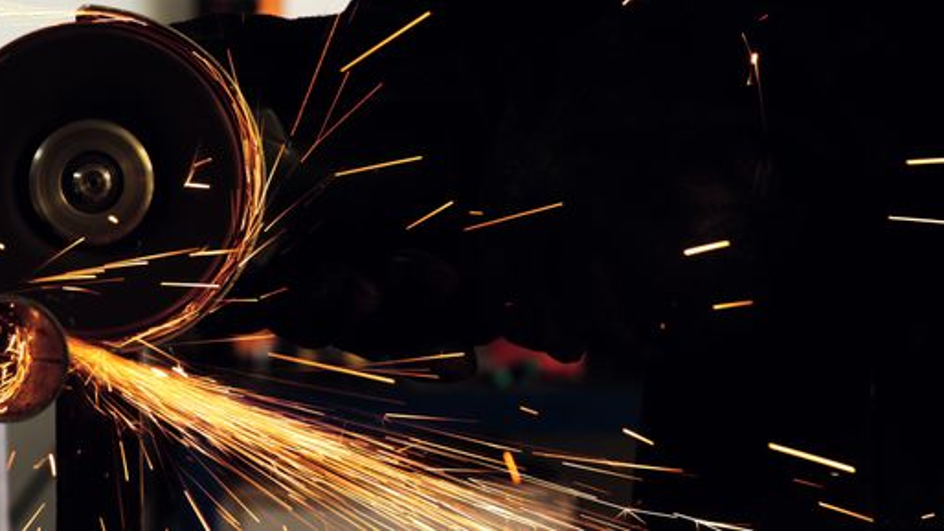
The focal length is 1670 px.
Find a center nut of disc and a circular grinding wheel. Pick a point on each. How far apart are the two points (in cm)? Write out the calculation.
Center nut of disc: at (90, 180), depth: about 62.5 cm
Circular grinding wheel: at (98, 177), depth: about 62.5 cm
Gap in the image plane: about 0.3 cm
Depth gap = 62.5 - 62.5 = 0.0 cm
Total distance = sqrt(gap in the image plane^2 + depth gap^2) = sqrt(0.3^2 + 0.0^2) = 0.3 cm
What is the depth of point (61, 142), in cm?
63.1
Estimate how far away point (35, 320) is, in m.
0.580
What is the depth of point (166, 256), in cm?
61.9
